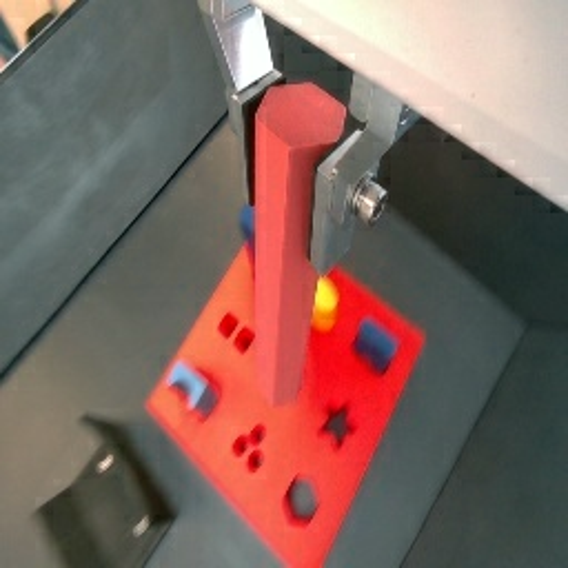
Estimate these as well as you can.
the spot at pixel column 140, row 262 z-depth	0.52 m
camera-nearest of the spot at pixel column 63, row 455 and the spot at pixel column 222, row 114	the spot at pixel column 63, row 455
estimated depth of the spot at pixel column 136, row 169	0.53 m
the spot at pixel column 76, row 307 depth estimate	0.51 m
